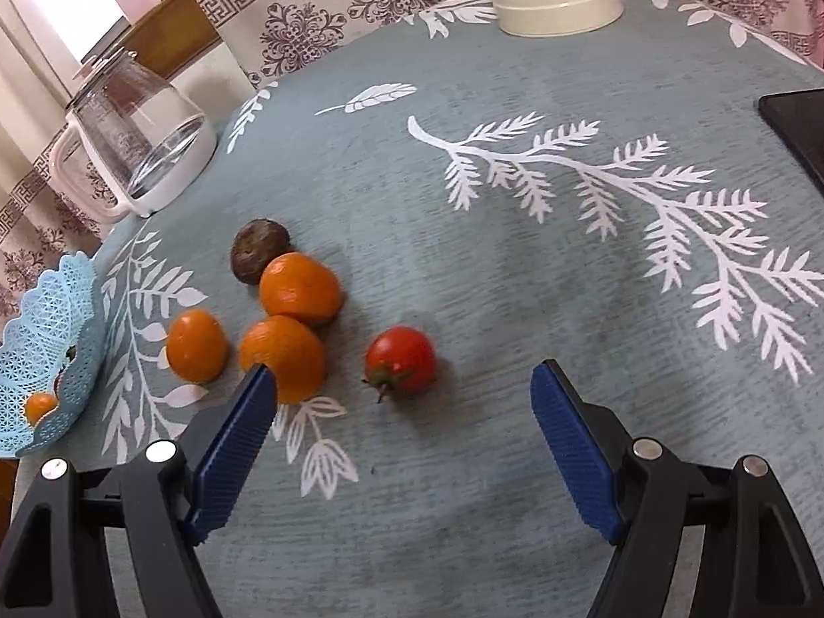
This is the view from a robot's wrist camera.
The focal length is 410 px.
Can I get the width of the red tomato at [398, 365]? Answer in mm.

26 mm

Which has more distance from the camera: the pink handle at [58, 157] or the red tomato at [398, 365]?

the pink handle

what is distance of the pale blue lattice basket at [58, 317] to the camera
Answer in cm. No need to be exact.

33 cm

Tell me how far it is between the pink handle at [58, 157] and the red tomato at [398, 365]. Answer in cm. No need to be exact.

46 cm

